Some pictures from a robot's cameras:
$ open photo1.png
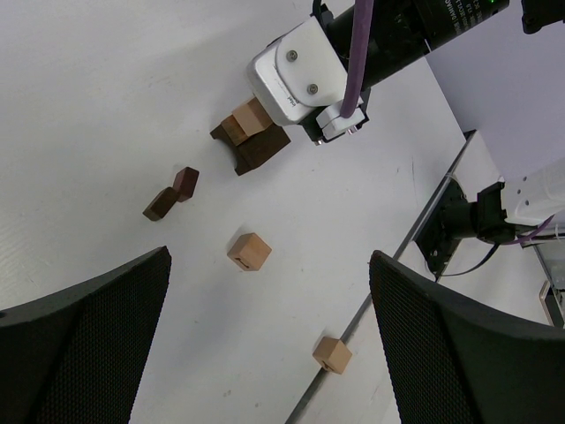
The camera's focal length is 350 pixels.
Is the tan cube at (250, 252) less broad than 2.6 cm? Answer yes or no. No.
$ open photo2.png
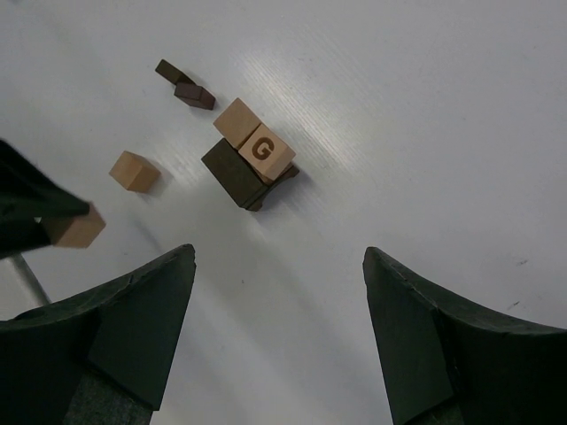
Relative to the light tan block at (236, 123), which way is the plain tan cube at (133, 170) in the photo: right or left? Left.
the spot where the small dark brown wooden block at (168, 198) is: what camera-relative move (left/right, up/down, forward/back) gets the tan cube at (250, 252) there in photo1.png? 7.4 cm to the left, 5.5 cm up, 4.2 cm back.
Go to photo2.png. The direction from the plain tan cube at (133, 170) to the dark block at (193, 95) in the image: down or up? Up.
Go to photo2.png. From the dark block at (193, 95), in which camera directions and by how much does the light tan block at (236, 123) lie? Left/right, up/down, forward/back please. 5.1 cm to the right, 4.2 cm down, 5.9 cm back.
